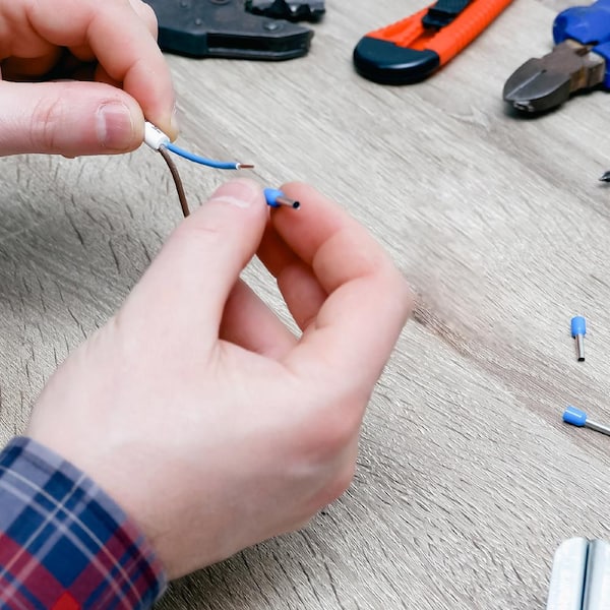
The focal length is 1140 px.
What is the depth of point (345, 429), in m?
0.314
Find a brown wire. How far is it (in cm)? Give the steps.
Position in the image: (176, 179)
Endpoints: (162, 144), (188, 214)
Size in the image = √((188 − 162)² + (214 − 144)²) = 75 px
True size ≈ 2.7 cm
Depth = focal length × true size ÷ size in the image = 1140 × 2.7 ÷ 75 = 41.0 cm
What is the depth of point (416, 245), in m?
0.442
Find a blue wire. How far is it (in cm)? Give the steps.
Position in the image: (201, 159)
Endpoints: (165, 146), (238, 169)
Size in the image = √((238 − 165)² + (169 − 146)²) = 77 px
True size ≈ 2.7 cm
Depth = focal length × true size ÷ size in the image = 1140 × 2.7 ÷ 77 = 40.0 cm
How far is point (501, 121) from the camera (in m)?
0.500
